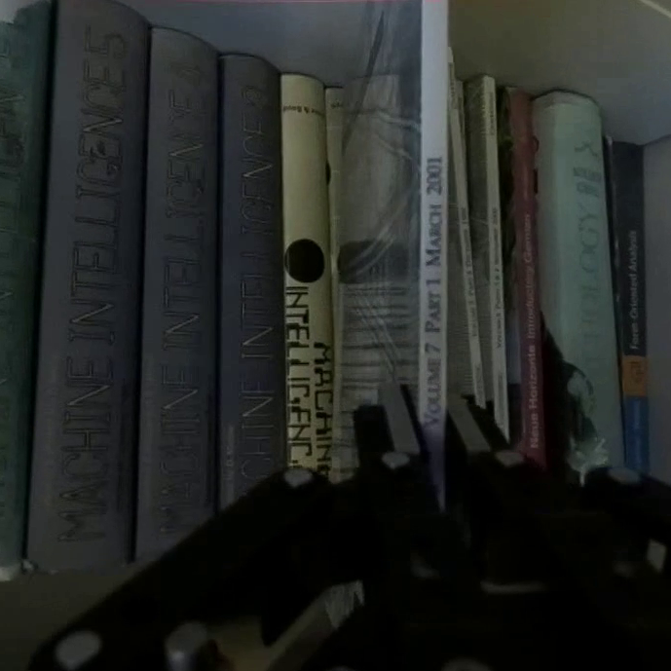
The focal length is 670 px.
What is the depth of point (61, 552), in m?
0.273
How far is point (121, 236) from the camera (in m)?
0.298
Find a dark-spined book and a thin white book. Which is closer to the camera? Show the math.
Dark-spined book: at (177, 480), depth ~ 30.3 cm
Thin white book: at (480, 86), depth ~ 34.6 cm
Comparison: 30.3 < 34.6
Answer: dark-spined book
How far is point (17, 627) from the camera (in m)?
0.415
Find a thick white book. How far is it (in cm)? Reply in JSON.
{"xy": [576, 269], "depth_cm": 35.0}
